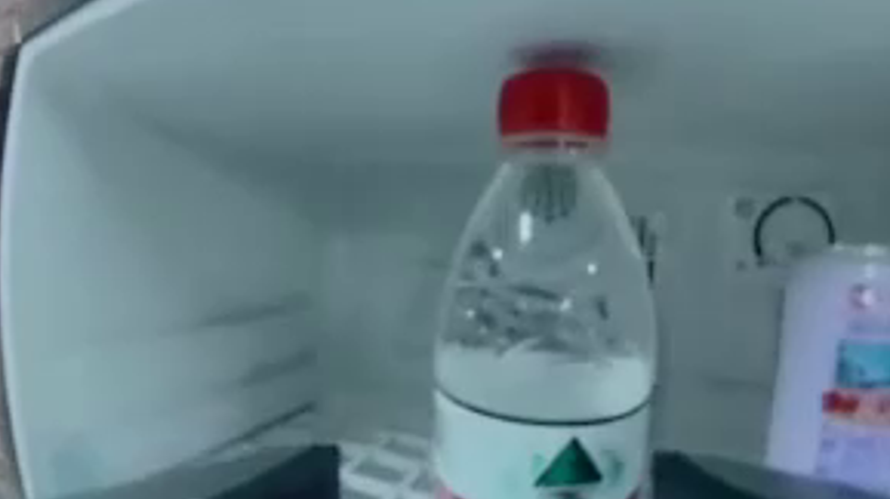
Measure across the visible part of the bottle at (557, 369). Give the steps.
Actual size: about 5.6 cm
Edges: (435, 369), (654, 369)
Size in pixels = 654 - 435 = 219 px
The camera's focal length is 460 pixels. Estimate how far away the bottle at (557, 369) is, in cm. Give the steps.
Distance from the camera = focal length * actual size / size in pixels = 460 * 5.6 / 219 = 11.8 cm
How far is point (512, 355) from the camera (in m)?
0.108
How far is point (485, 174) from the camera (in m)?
0.286
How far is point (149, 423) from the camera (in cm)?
18.7
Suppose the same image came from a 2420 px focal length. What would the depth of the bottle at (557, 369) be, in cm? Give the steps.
Distance from the camera = focal length * actual size / size in pixels = 2420 * 5.6 / 219 = 61.9 cm
